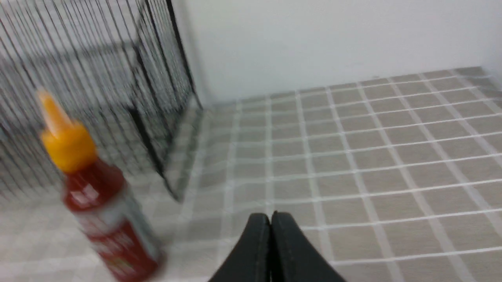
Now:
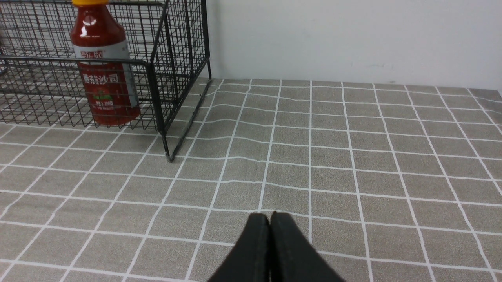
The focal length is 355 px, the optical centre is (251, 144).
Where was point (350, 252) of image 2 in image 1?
[370, 255]
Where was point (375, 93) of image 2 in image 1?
[362, 91]
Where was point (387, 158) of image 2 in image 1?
[386, 153]
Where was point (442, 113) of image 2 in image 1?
[431, 98]
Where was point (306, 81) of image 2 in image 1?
[292, 91]
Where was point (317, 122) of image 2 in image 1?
[310, 130]
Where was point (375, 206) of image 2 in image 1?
[384, 204]
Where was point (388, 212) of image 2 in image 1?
[398, 208]
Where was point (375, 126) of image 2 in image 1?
[368, 123]
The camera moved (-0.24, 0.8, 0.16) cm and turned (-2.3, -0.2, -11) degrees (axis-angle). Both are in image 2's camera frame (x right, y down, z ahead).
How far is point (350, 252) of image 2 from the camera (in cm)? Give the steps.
In image 1: (370, 255)
Lens distortion: small
Corrected for the turn = (370, 255) rotated by (2.3, 0.2, 11) degrees = (348, 260)
Disparity in y = 260 − 252 = 8 px, too small to triangulate
Depth by eye ≈ 30.3 cm
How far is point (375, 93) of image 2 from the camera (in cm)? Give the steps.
In image 1: (362, 91)
Lens distortion: small
Corrected for the turn = (362, 91) rotated by (2.3, 0.2, 11) degrees = (373, 99)
Disparity in y = 99 − 93 = 6 px, too small to triangulate
Depth by eye ≈ 53.8 cm
